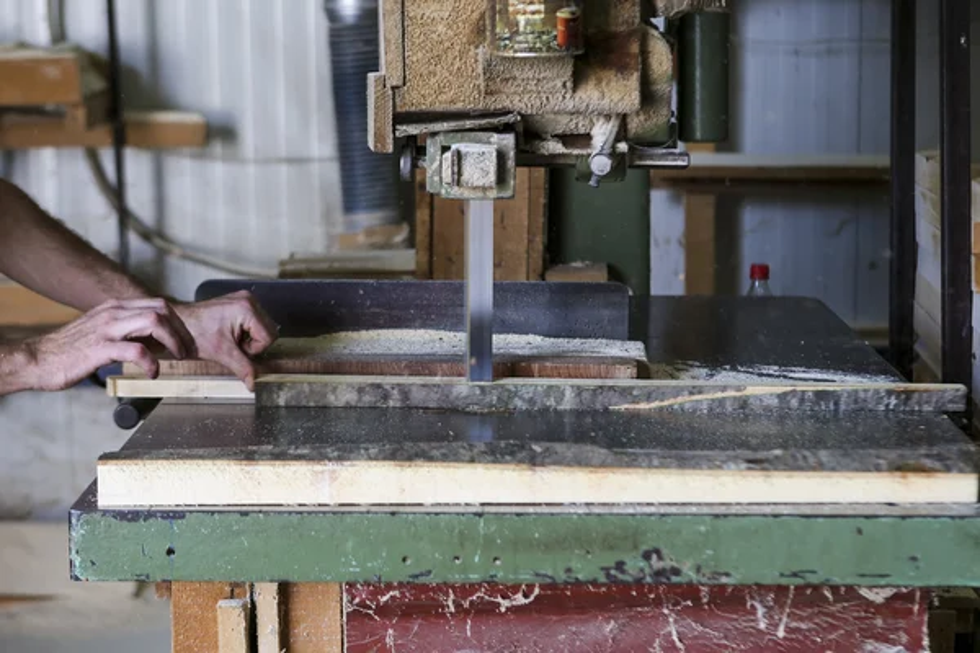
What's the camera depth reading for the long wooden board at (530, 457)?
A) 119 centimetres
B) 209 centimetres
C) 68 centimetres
B
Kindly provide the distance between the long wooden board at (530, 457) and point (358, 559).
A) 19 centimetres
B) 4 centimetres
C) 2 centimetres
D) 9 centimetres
A
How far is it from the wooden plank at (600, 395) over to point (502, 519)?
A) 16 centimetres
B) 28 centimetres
B
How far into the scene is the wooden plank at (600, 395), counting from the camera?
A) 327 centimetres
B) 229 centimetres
B
